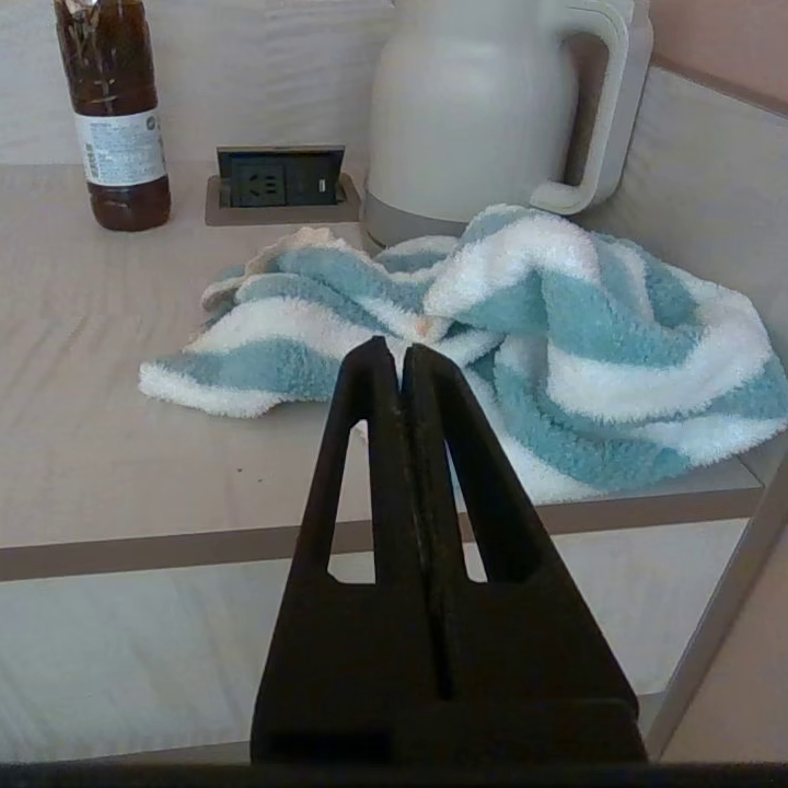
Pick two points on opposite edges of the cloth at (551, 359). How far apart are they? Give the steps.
Actual size ≈ 29.8 cm
Edges: (239, 275), (787, 424)
Size in the image = √((787 - 239)² + (424 - 275)²) = 568 px
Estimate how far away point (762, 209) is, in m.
0.327
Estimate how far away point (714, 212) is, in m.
0.361
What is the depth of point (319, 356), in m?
0.361
